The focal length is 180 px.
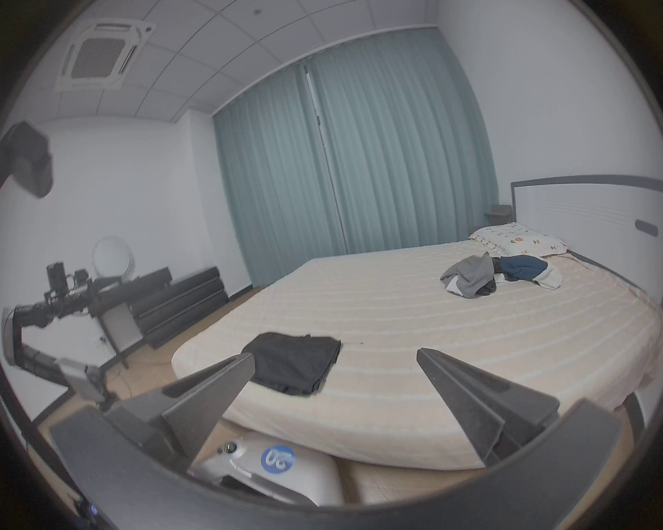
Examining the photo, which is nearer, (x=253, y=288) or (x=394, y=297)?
(x=394, y=297)

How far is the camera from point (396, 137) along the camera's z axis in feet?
4.788

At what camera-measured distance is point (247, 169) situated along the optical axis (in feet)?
6.897

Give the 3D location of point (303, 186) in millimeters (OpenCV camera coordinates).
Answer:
(-323, -896, 1930)

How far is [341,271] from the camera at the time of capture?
123.6 centimetres

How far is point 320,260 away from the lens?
1.739 m

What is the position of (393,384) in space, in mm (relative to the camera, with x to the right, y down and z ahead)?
(140, 268, 347)

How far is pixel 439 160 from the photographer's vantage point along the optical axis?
4.611 feet

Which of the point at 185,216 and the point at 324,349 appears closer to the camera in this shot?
the point at 324,349

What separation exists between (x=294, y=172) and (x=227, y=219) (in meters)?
1.249

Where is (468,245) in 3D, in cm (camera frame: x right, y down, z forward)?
(105.3, -15.6, 117.1)

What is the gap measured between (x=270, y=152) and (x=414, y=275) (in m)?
2.139

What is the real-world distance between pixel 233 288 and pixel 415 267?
238.5 centimetres

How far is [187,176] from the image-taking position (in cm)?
191.4

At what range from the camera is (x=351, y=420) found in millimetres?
292

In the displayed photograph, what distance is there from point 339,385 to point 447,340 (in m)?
0.317

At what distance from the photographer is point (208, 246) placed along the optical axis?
212.3 cm

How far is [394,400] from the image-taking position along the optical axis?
306 mm

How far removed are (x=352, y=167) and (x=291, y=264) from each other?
4.523 ft

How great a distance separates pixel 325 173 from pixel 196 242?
79.85 inches

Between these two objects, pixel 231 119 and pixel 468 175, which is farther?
pixel 231 119

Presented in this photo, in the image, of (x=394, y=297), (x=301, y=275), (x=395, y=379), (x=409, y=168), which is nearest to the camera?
(x=395, y=379)

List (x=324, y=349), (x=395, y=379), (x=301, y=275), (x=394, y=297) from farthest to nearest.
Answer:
(x=301, y=275) → (x=394, y=297) → (x=324, y=349) → (x=395, y=379)
